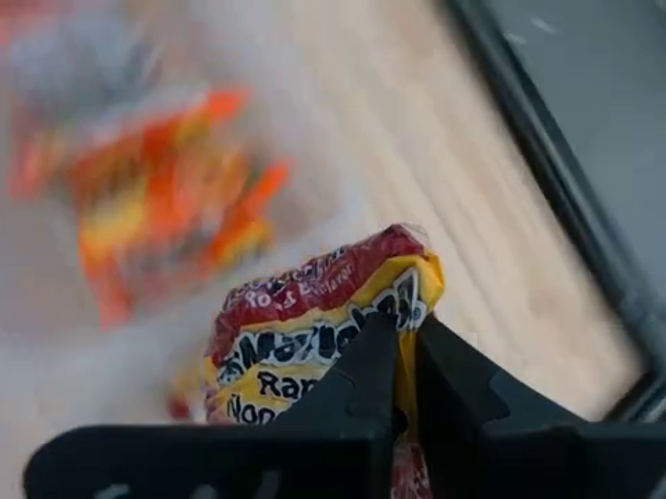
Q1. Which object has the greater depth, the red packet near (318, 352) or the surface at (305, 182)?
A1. The surface at (305, 182).

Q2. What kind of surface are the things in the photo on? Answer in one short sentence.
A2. They are on a light, wood-look surface.

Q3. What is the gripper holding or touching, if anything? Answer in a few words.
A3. A crinkly printed food packet

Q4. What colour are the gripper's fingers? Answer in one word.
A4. Black

